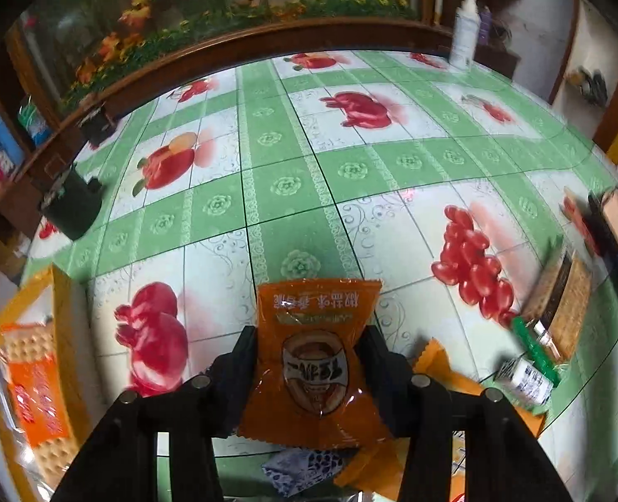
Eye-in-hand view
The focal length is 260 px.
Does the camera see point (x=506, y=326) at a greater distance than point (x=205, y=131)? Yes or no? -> No
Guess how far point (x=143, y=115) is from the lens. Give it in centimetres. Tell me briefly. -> Along the camera's viewing axis, point (x=143, y=115) is 31.4 cm out.
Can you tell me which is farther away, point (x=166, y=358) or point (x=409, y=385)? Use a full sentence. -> Between point (x=409, y=385) and point (x=166, y=358), the one that lies farther from the camera is point (x=166, y=358).
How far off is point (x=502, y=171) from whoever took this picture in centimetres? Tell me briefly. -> Judging by eye, point (x=502, y=171) is 18.3 cm from the camera.
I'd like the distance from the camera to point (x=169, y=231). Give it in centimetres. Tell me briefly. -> The distance from the camera to point (x=169, y=231) is 17.4 cm.
